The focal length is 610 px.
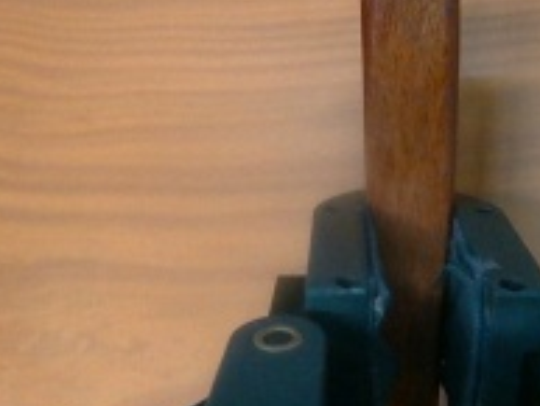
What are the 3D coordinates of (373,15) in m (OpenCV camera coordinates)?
(0.014, -0.025, 0.081)

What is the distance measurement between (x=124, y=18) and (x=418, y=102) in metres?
0.11

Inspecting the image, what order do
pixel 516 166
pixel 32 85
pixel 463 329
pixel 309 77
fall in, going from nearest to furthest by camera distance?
pixel 463 329 → pixel 516 166 → pixel 309 77 → pixel 32 85

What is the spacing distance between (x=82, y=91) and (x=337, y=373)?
0.12m

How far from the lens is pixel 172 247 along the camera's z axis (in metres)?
0.14

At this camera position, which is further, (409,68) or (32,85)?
(32,85)

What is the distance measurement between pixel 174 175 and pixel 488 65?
0.07 metres

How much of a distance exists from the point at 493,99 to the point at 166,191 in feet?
0.25

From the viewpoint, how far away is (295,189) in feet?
0.43

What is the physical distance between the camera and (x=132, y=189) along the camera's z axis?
151 mm

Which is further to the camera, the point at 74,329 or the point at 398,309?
the point at 74,329

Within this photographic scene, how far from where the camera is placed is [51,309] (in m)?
0.15

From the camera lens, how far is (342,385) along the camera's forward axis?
7.4cm

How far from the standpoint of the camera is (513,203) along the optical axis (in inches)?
4.26

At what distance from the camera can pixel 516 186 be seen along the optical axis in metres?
0.11

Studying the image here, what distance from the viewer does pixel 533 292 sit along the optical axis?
2.69 inches

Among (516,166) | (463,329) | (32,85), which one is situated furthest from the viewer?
(32,85)

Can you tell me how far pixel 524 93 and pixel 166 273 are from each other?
8.5 centimetres

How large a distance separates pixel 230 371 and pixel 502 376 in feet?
0.11

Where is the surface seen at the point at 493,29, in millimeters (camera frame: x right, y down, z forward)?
(45, -35, 119)

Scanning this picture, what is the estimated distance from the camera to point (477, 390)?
0.07m

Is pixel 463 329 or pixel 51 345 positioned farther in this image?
pixel 51 345

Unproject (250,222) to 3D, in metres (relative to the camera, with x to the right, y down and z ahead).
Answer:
(-0.004, 0.004, 0.134)
